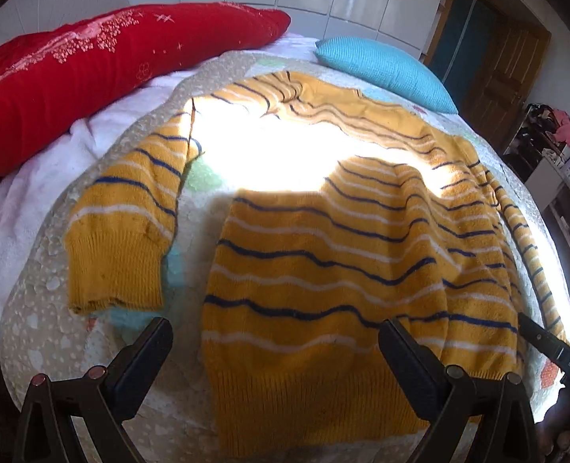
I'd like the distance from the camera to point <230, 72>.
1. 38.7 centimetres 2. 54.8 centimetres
1.
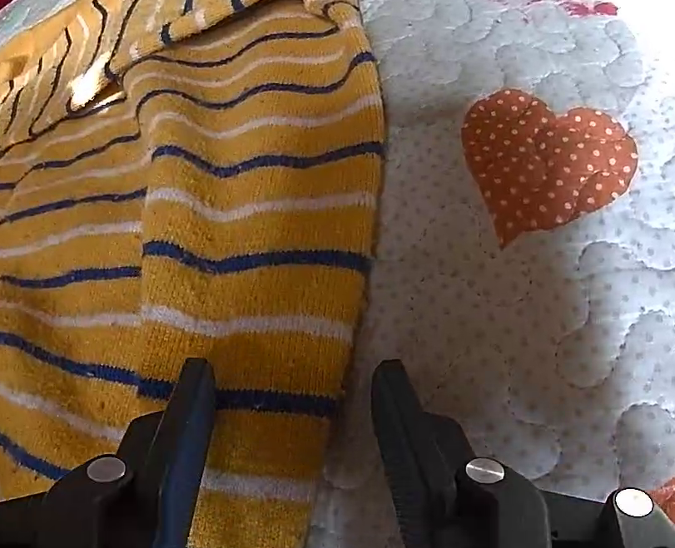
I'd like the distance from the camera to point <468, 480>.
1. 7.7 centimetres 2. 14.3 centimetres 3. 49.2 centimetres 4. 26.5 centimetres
1.
